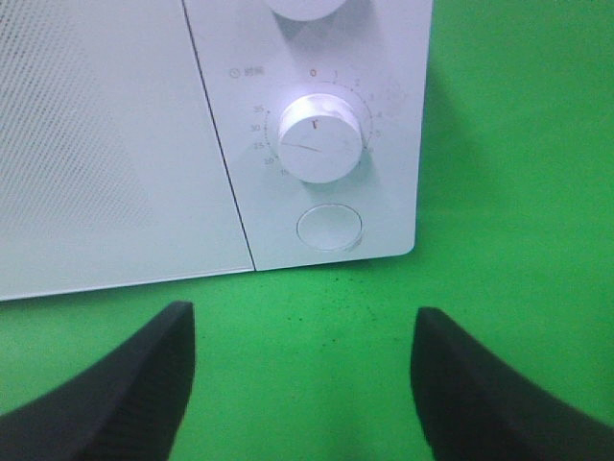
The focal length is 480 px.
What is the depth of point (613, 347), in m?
0.24
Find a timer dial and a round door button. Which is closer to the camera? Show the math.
Timer dial: pixel (321, 137), depth ≈ 19.9 cm
Round door button: pixel (331, 230), depth ≈ 25.5 cm
Depths: 19.9 < 25.5
Closer: timer dial
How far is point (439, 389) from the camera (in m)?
0.10
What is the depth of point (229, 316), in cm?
27.2
